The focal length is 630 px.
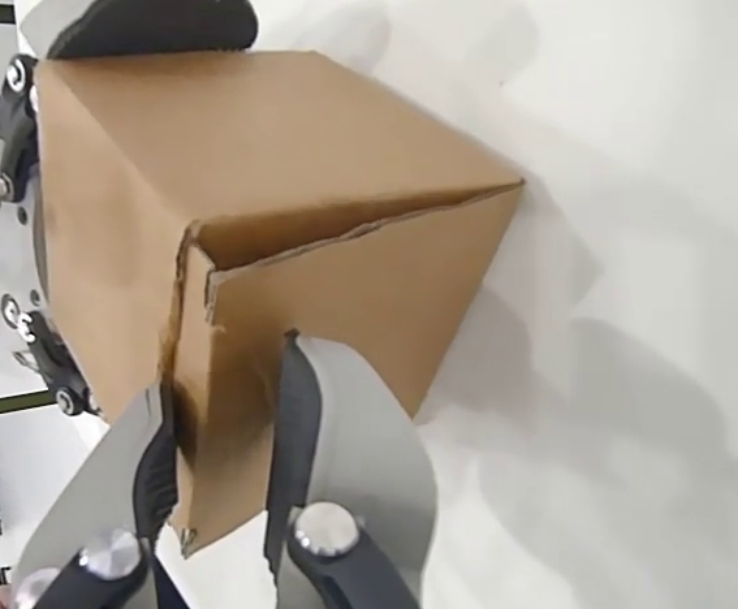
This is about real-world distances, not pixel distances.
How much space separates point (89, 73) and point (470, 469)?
0.136 m

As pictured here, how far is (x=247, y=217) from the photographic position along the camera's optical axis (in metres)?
0.104

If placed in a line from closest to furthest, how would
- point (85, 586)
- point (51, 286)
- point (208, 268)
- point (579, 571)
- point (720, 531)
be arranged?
1. point (85, 586)
2. point (208, 268)
3. point (720, 531)
4. point (579, 571)
5. point (51, 286)

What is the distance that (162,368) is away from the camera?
114 millimetres

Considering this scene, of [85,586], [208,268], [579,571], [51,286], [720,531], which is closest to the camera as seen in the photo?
[85,586]

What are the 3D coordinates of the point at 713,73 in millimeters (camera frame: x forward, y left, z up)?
(113, -54, 36)

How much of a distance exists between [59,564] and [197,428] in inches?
1.62

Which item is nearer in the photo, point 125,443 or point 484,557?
point 125,443

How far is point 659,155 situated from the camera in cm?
12.2

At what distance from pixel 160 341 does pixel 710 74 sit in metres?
0.103

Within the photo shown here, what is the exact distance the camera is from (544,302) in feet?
0.475

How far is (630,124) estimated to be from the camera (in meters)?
0.125

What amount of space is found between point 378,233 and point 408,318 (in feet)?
0.102

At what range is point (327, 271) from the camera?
0.114 meters

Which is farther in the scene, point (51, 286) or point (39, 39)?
point (51, 286)

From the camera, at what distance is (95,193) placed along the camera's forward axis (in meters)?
0.127

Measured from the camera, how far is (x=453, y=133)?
15.6 cm

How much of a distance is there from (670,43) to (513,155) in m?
0.036

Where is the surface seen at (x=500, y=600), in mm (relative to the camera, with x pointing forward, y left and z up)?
(165, -35, -78)

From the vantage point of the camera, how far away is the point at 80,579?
7.1 cm

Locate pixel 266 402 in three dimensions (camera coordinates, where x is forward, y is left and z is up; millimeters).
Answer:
(123, 21, -19)

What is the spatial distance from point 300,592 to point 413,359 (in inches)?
3.37
